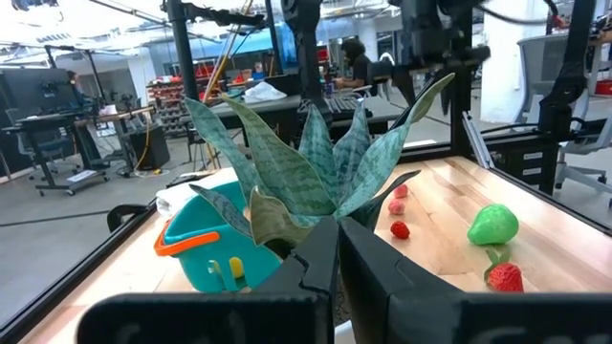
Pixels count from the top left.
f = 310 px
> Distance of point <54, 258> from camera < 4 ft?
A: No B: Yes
A
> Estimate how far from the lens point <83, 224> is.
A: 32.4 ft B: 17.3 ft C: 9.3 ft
C
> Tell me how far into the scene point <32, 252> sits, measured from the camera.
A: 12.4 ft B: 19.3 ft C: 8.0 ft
C
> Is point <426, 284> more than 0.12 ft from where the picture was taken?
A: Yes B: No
A
